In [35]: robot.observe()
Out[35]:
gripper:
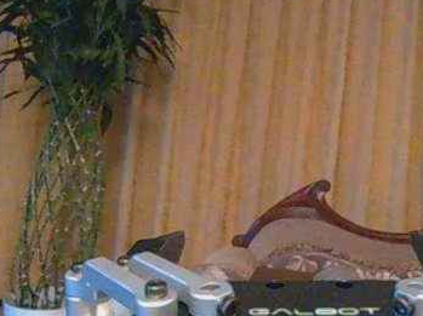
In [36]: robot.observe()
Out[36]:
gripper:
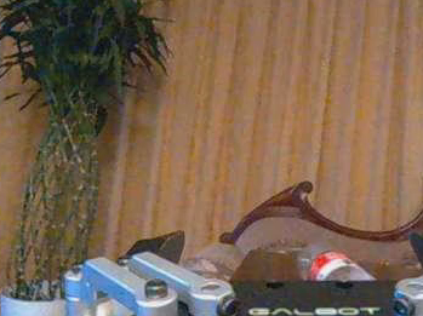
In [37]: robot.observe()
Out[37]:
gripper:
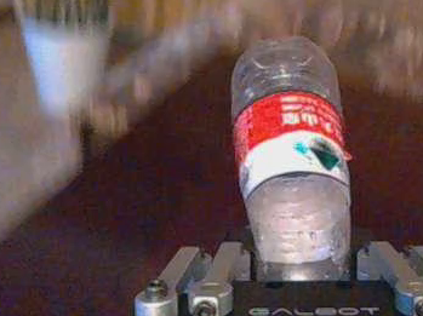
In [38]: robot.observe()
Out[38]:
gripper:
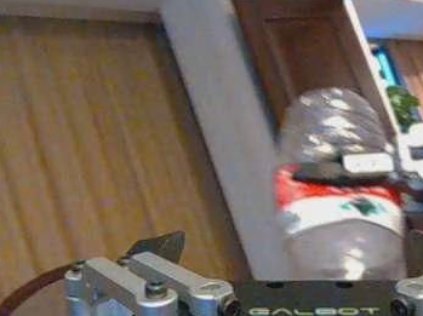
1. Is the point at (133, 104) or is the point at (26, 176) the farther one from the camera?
point at (133, 104)
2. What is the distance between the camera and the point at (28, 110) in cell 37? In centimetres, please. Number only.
191
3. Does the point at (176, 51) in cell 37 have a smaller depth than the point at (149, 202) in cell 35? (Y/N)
Y
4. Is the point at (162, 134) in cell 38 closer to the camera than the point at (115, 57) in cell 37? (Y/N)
N
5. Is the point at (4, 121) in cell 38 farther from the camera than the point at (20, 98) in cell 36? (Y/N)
N
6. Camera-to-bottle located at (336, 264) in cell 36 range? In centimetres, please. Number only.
60
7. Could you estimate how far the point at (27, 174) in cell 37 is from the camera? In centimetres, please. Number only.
160
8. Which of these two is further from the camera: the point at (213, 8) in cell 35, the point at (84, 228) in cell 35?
point at (213, 8) in cell 35
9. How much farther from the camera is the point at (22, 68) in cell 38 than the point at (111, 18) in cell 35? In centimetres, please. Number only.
55
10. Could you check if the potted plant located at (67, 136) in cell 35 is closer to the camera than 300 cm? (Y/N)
Y
